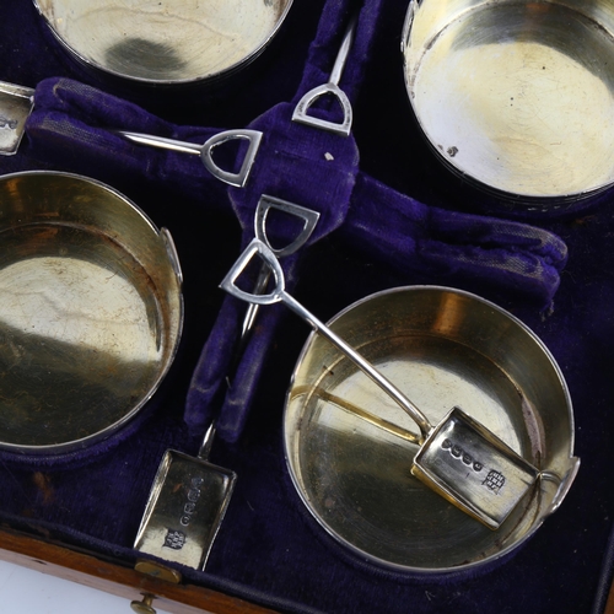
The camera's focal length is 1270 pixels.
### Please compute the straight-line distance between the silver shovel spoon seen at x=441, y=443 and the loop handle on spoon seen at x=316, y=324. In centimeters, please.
They're about 3.6 cm apart.

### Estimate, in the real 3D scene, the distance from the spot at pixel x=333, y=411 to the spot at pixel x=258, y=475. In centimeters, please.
approx 1.9 cm

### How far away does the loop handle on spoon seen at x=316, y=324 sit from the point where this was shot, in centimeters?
The camera is 22.9 cm from the loop handle on spoon seen at x=316, y=324.

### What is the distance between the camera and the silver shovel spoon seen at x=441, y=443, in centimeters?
Close to 24.2 cm.

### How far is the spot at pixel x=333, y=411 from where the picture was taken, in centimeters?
Maybe 24.8 cm.

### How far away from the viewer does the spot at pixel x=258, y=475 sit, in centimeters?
It's 24.4 cm away.

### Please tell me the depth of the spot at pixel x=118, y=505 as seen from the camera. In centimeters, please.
24.1 cm, roughly.

